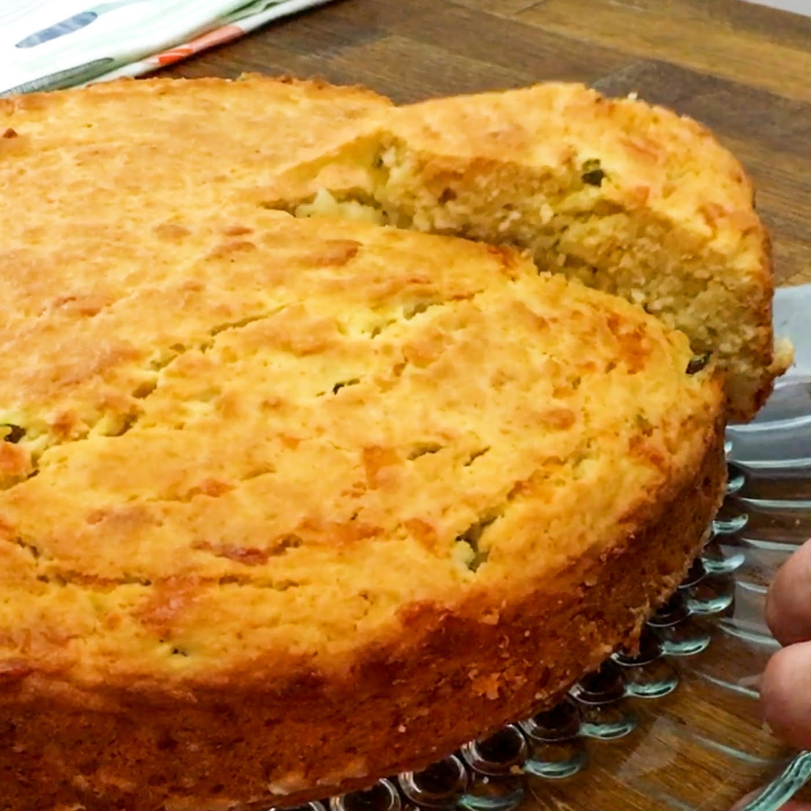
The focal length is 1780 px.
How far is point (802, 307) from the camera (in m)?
0.45
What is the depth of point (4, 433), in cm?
35.1
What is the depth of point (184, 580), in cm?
32.6
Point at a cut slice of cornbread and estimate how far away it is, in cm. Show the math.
Position in the image: (599, 210)
Edge pixels: (391, 109), (791, 353)
Apparent size = √((791 - 391)² + (353 - 109)²) = 469 px
Physical size ≈ 10.5 cm
Depth = focal length · physical size / apparent size = 1780 · 10.5 / 469 = 39.9 cm
